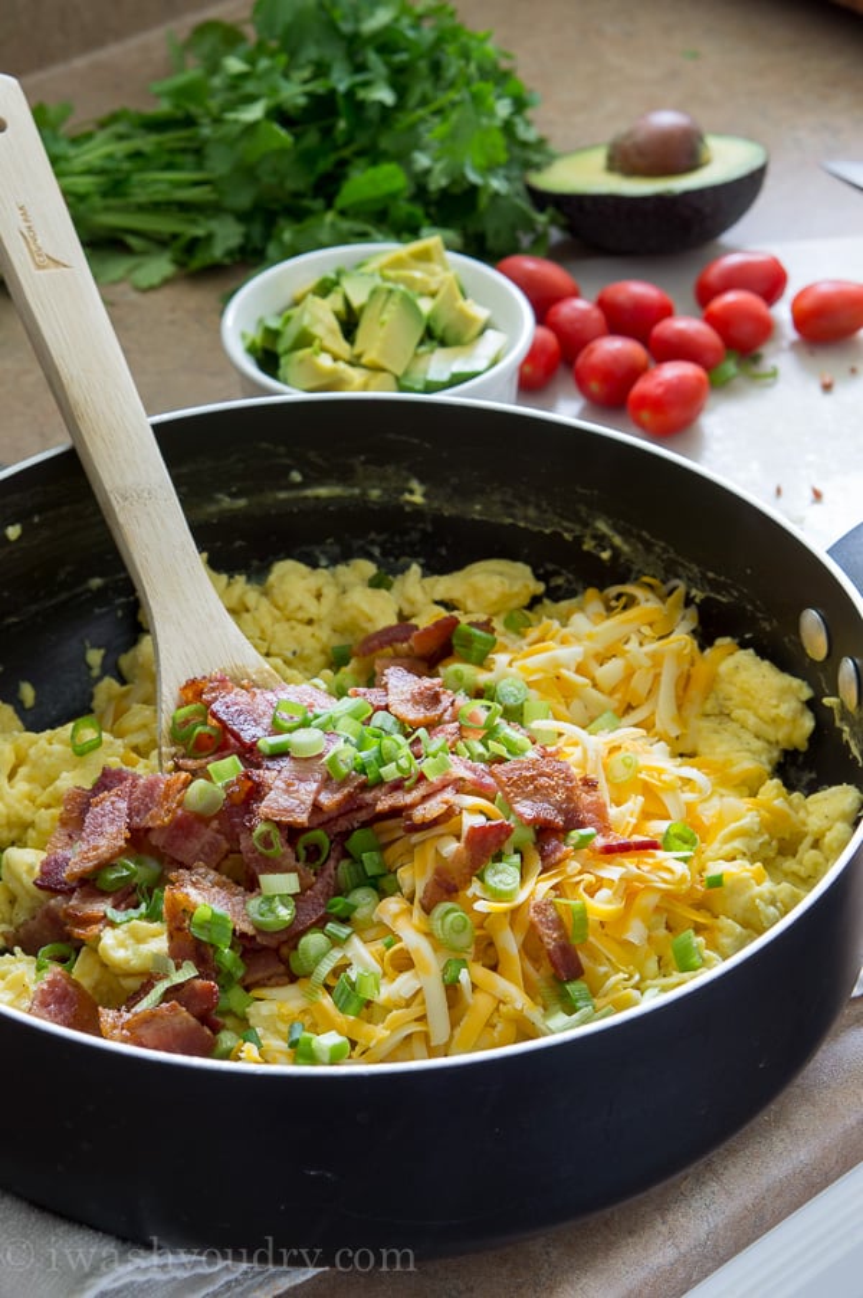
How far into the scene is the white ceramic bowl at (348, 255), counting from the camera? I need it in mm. It's 827 millimetres away.
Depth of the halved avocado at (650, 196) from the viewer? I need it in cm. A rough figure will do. Estimated at 88 centimetres.
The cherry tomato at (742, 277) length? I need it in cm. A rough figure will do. Approximately 4 centimetres.
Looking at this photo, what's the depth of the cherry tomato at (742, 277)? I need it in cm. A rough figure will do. It's 87 centimetres away.
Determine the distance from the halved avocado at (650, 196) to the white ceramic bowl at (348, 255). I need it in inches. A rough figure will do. Estimated: 5 inches.
